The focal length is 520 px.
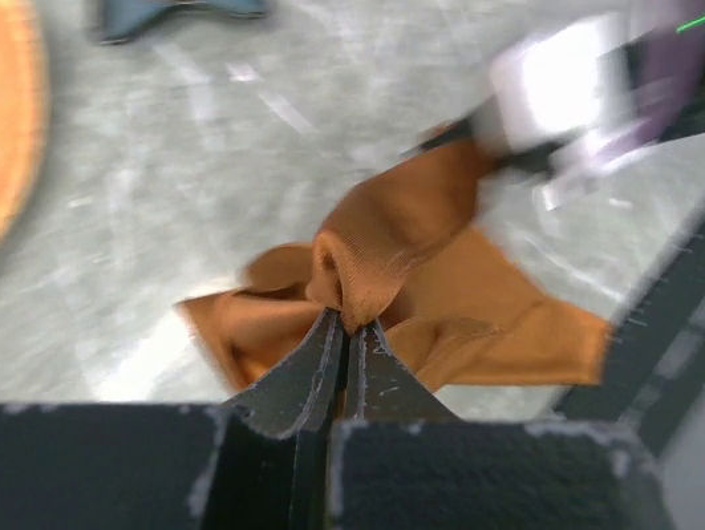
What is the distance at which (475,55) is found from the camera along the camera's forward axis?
1.645 ft

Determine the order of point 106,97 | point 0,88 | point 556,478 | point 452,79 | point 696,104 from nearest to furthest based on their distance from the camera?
1. point 556,478
2. point 696,104
3. point 0,88
4. point 106,97
5. point 452,79

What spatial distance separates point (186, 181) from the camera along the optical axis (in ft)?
1.489

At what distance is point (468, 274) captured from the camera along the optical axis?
0.462 metres

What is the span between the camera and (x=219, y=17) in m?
0.468

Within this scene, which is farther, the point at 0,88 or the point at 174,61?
the point at 174,61

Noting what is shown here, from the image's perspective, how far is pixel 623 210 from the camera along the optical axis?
0.512 m

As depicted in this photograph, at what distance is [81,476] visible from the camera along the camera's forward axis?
0.032 metres

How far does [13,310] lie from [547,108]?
429 mm

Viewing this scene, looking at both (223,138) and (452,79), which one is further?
(452,79)

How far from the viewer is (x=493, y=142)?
0.288 metres

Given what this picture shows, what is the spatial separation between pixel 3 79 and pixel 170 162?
134mm

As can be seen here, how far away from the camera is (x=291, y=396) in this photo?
84 millimetres

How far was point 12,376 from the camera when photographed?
0.423 m

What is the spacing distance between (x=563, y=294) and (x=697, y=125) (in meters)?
0.255

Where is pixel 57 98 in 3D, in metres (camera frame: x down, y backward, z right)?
(-0.140, -0.443, -0.249)

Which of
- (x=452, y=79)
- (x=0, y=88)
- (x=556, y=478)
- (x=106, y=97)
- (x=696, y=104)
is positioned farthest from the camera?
(x=452, y=79)

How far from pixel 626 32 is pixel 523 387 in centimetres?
38.5

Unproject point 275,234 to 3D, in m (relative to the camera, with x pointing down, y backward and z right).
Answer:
(-0.027, -0.461, -0.067)

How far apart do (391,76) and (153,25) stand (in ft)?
0.708

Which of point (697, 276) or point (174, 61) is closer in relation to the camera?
point (174, 61)

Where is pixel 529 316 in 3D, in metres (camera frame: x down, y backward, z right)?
(0.048, -0.475, 0.163)

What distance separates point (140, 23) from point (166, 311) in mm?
247
